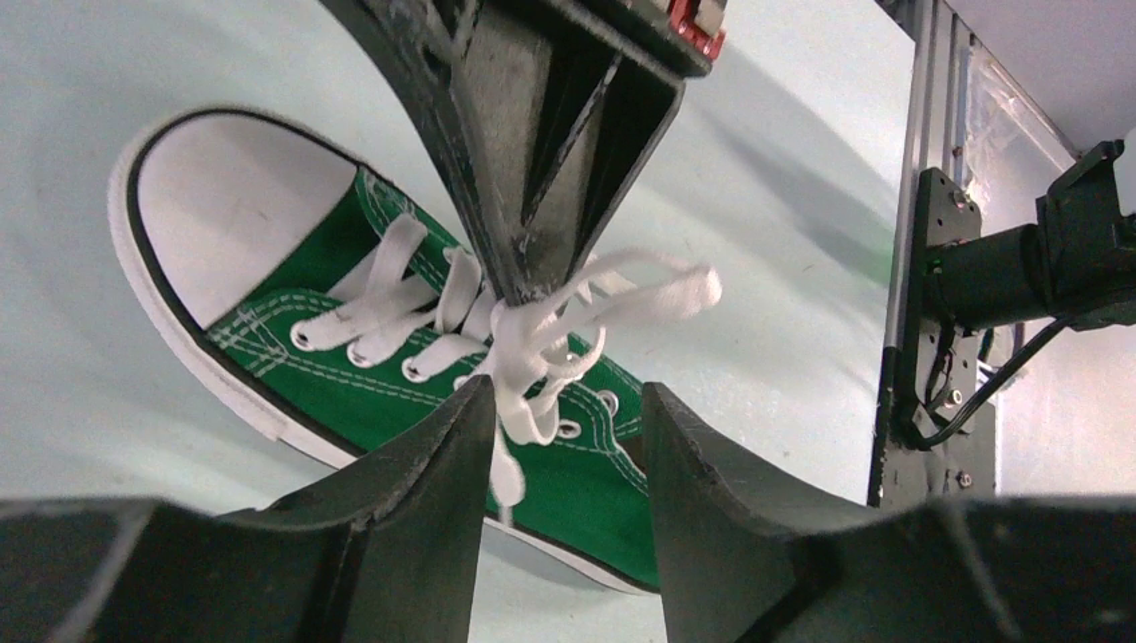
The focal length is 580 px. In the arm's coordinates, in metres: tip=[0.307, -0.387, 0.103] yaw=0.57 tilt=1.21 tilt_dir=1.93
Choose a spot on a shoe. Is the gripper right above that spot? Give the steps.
Shoe: pixel (320, 304)
Where the gripper would land: (524, 402)
Offset right in the image ~ -0.057 m
Offset up in the image ~ 0.029 m
Image right, in the arm's axes = (cos(yaw), sin(yaw)) = (cos(0.57), sin(0.57)) = (0.842, 0.540)
Image up, in the arm's axes = (-sin(yaw), cos(yaw)) = (-0.540, 0.842)
Move = offset right * image right + offset up * image up = -0.057 * (0.842, 0.540) + 0.029 * (-0.540, 0.842) = (-0.064, -0.006) m
Target = tip + move = (0.307, -0.387) + (-0.064, -0.006) = (0.243, -0.393) m
Distance to move = sqrt((-0.064)**2 + (-0.006)**2) = 0.064 m
Lined up (within 0.02 m)? 0.064 >= 0.02, so no
